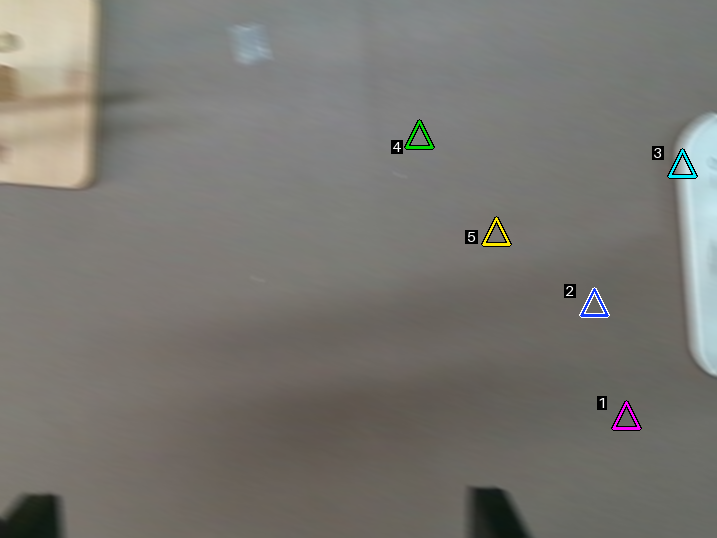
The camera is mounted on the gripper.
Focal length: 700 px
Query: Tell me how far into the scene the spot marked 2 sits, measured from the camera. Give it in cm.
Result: 58.5 cm
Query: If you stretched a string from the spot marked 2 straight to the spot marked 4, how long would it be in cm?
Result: 20.0 cm
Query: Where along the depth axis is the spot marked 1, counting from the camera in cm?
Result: 60.0 cm
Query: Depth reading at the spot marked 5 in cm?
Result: 57.5 cm
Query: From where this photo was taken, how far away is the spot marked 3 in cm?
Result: 56.6 cm
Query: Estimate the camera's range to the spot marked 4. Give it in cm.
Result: 56.3 cm
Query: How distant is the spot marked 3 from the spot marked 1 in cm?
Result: 21.3 cm
